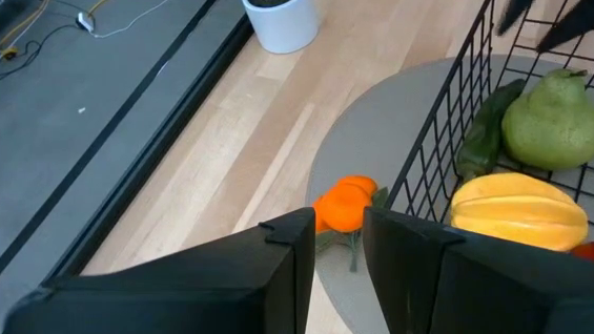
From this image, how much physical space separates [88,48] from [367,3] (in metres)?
2.203

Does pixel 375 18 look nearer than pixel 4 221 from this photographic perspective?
Yes

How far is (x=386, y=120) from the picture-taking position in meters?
0.400

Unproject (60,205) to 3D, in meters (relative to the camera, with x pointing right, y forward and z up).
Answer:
(-1.072, 1.560, -0.175)

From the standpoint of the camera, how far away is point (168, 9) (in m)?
2.140

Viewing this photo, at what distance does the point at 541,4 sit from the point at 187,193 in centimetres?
51.6

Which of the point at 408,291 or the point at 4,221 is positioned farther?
the point at 4,221

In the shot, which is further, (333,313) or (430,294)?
(333,313)

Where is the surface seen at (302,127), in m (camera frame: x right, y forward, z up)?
(0.007, 0.424, 0.049)

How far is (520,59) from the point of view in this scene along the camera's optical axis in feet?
1.309

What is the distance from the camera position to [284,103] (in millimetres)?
451

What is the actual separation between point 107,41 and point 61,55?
12.76 inches

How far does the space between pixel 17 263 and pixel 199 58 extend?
1.249 metres

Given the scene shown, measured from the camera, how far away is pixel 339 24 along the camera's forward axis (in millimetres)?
503

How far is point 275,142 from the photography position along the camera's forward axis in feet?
1.384

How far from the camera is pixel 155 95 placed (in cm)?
177.4

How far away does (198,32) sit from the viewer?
6.435 feet

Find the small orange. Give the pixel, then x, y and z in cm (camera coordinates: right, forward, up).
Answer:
(343,202), at (3.9, 28.5, -3.0)
